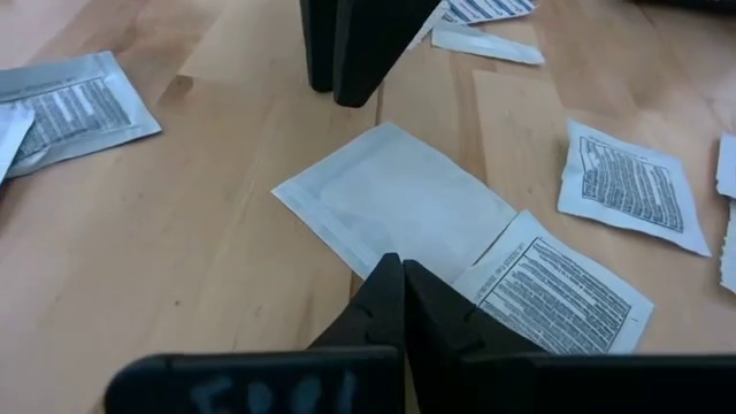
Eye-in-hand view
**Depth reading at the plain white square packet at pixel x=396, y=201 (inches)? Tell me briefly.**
Approximately 5.0 in.

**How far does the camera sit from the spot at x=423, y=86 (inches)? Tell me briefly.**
The depth is 6.6 in.

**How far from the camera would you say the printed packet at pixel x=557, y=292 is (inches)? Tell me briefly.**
I'd estimate 4.5 in.

